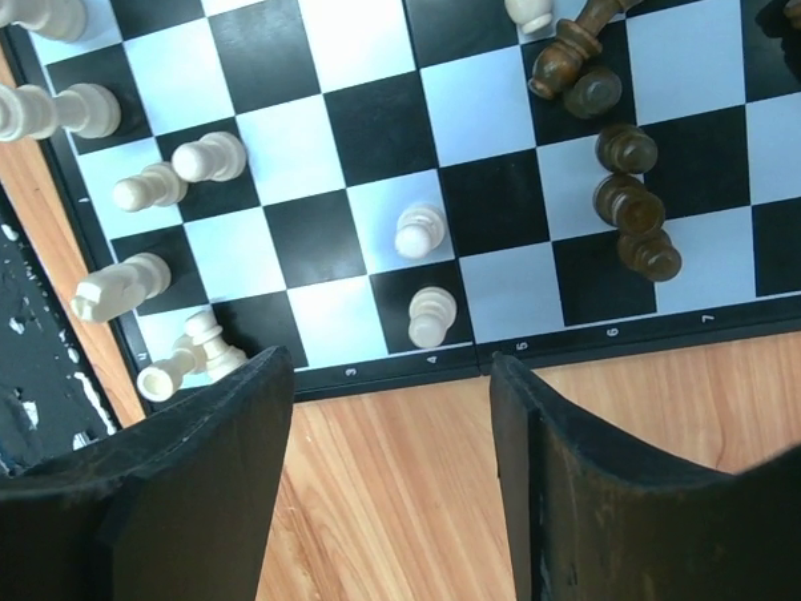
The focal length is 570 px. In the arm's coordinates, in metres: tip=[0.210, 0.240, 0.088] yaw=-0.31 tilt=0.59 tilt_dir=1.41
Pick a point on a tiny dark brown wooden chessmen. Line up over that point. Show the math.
Tiny dark brown wooden chessmen: pixel (627, 148)
Where the gripper would land: (410, 307)
Offset right in the image: about 0.063 m
Offset up in the image: about 0.054 m
Image right, in the arm's axes = (cos(yaw), sin(yaw)) = (cos(-0.31), sin(-0.31)) = (0.952, -0.305)
Image up, in the arm's axes = (-sin(yaw), cos(yaw)) = (0.305, 0.952)
Move = offset right * image right + offset up * image up = 0.063 * (0.952, -0.305) + 0.054 * (0.305, 0.952) = (0.076, 0.032) m
Goal = tip + move = (0.210, 0.240) + (0.076, 0.032) = (0.286, 0.272) m
Distance to move = sqrt(0.076^2 + 0.032^2) = 0.082 m
Lined up to begin with (within 0.02 m)? 0.082 >= 0.02, so no
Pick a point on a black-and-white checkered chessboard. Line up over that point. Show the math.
Black-and-white checkered chessboard: pixel (361, 72)
Where the gripper would land: (410, 307)
Offset right in the image: about -0.016 m
Offset up in the image: about 0.077 m
Image right, in the arm's axes = (cos(yaw), sin(yaw)) = (cos(-0.31), sin(-0.31)) = (0.952, -0.305)
Image up, in the arm's axes = (-sin(yaw), cos(yaw)) = (0.305, 0.952)
Move = offset right * image right + offset up * image up = -0.016 * (0.952, -0.305) + 0.077 * (0.305, 0.952) = (0.008, 0.078) m
Goal = tip + move = (0.210, 0.240) + (0.008, 0.078) = (0.218, 0.318) m
Distance to move = sqrt(0.008^2 + 0.078^2) = 0.078 m
Lined up to begin with (within 0.02 m)? 0.078 >= 0.02, so no
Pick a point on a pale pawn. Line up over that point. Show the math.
Pale pawn: pixel (12, 112)
Where the gripper would land: (410, 307)
Offset right in the image: about -0.106 m
Offset up in the image: about 0.065 m
Image right, in the arm's axes = (cos(yaw), sin(yaw)) = (cos(-0.31), sin(-0.31)) = (0.952, -0.305)
Image up, in the arm's axes = (-sin(yaw), cos(yaw)) = (0.305, 0.952)
Move = offset right * image right + offset up * image up = -0.106 * (0.952, -0.305) + 0.065 * (0.305, 0.952) = (-0.081, 0.094) m
Goal = tip + move = (0.210, 0.240) + (-0.081, 0.094) = (0.129, 0.334) m
Distance to move = sqrt((-0.081)^2 + 0.094^2) = 0.124 m
Lined up to begin with (within 0.02 m)? 0.124 >= 0.02, so no
